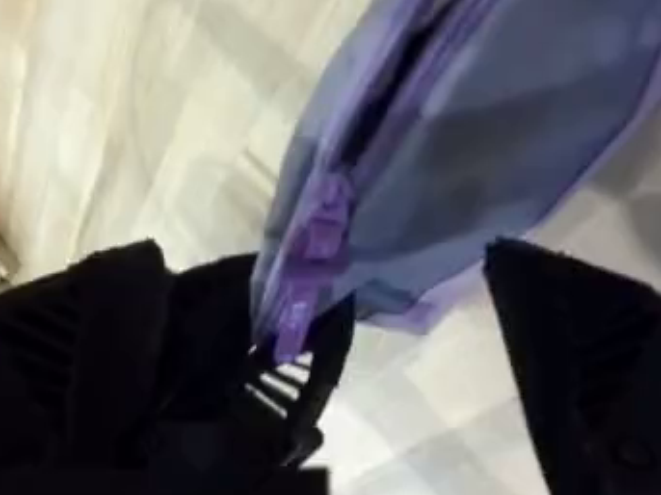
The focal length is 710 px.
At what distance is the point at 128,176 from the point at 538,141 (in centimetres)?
34.2

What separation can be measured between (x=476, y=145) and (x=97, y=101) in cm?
33.9

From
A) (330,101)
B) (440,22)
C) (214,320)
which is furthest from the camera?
(214,320)

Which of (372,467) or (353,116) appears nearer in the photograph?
(353,116)

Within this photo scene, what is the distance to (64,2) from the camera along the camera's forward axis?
1.406 ft

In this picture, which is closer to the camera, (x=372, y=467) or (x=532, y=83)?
(x=532, y=83)

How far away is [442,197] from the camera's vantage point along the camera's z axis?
204mm

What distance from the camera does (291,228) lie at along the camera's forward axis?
208 mm

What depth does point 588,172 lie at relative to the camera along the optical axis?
21.9 cm

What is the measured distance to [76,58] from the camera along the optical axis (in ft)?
1.478

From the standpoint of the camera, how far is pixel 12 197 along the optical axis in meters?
0.636

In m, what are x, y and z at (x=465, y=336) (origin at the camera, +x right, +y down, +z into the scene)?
(0.063, 0.042, 0.336)

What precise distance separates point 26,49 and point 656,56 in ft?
1.430

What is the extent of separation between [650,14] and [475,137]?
0.175 ft

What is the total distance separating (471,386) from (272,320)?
0.143 m

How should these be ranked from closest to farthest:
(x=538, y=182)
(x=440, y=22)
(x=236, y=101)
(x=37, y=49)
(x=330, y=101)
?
(x=440, y=22), (x=330, y=101), (x=538, y=182), (x=236, y=101), (x=37, y=49)

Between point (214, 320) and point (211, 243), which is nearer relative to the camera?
point (214, 320)

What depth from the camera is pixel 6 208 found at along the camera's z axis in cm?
65.6

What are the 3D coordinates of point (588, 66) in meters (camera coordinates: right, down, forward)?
(0.066, -0.046, 0.179)

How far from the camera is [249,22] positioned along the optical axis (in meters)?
0.331

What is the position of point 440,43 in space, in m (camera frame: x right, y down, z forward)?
(0.025, -0.047, 0.159)

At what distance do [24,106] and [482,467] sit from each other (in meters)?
0.418

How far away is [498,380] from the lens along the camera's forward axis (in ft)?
1.099
